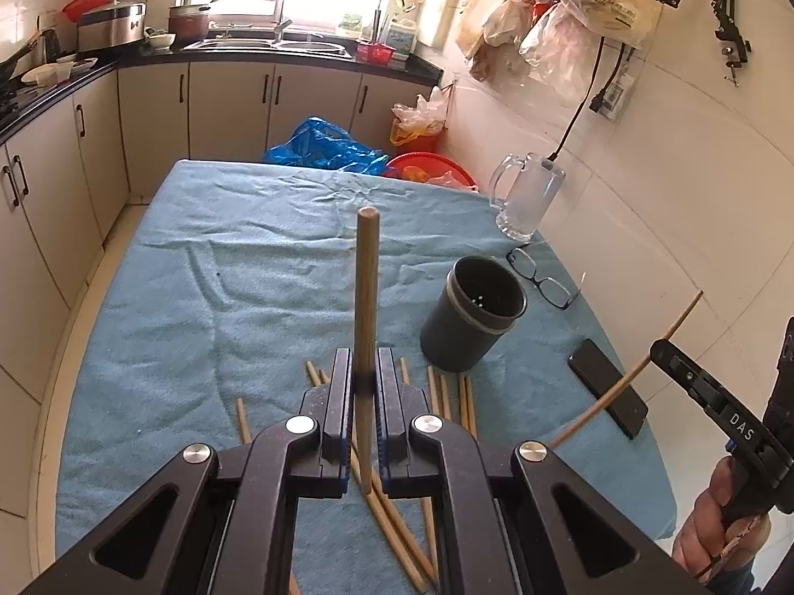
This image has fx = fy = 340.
Question: Actual length of the dark holder, please. (Unit: inches)
Answer: 4.8 inches.

Question: Give me the depth of the blue cloth at (234, 283). (Unit: inches)
Answer: 14.1 inches.

